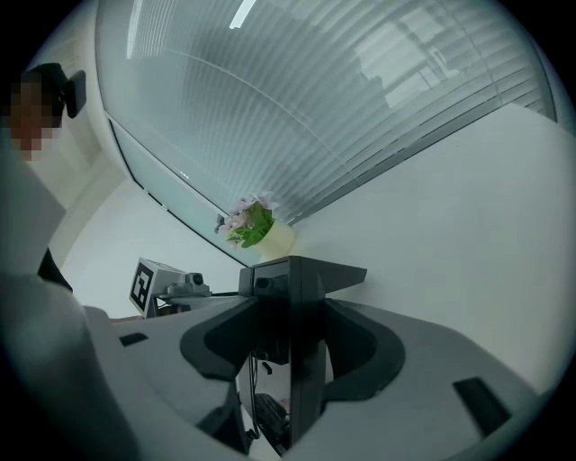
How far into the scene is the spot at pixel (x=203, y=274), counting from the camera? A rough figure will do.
1208 millimetres

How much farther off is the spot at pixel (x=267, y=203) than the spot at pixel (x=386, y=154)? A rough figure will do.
112 millimetres

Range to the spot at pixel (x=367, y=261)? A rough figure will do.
169 millimetres

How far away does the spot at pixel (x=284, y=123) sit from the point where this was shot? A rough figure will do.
258 millimetres

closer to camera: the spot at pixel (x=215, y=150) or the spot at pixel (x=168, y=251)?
the spot at pixel (x=215, y=150)

